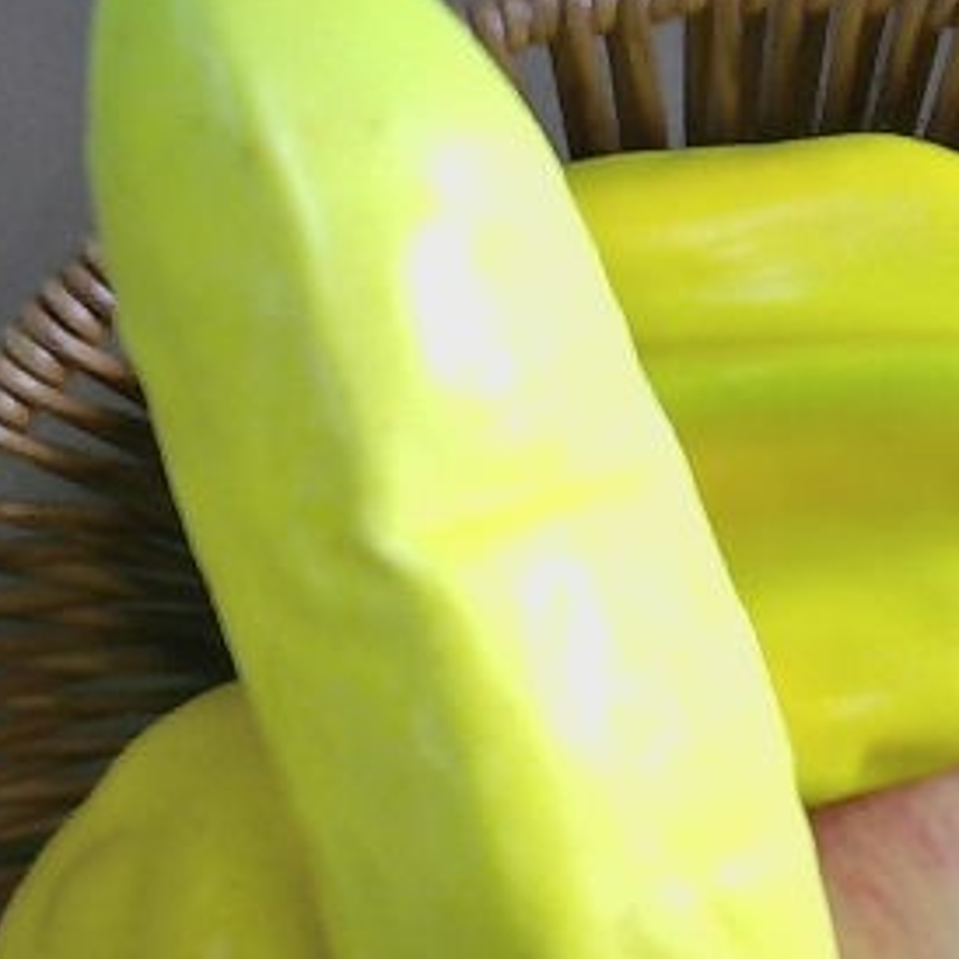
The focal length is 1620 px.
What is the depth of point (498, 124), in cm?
12.3
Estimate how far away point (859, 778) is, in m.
0.16
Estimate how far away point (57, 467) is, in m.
0.19
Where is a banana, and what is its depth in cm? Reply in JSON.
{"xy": [442, 512], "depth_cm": 11.4}
